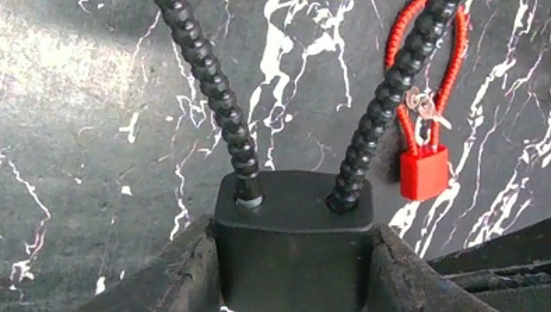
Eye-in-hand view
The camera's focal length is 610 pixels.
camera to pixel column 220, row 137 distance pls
Around 328 mm
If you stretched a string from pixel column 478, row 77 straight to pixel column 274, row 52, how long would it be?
Around 172 mm
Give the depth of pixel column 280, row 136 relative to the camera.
Around 349 mm
